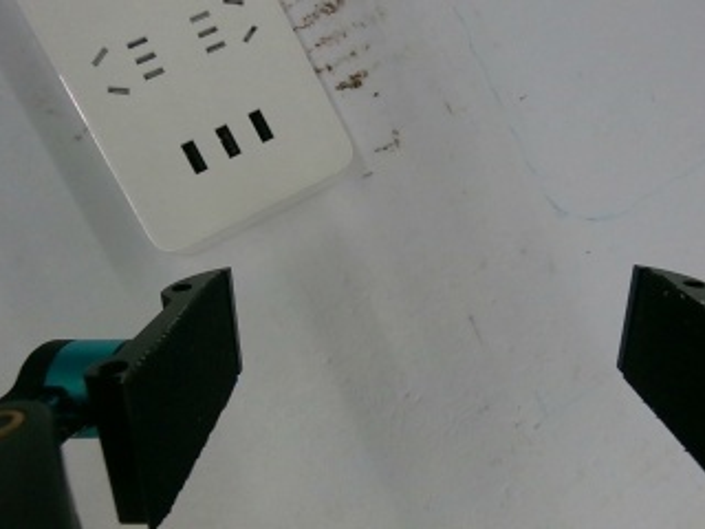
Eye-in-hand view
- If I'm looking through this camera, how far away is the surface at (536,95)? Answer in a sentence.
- The depth is 9.1 in.
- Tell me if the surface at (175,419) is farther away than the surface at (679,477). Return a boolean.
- False
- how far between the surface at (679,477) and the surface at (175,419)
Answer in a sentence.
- The distance is about 10.6 in.
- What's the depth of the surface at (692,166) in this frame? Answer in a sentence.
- The depth is 9.5 in.
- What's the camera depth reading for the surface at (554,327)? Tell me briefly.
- 9.1 in.
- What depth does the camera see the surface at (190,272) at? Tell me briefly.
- Maybe 8.3 in.
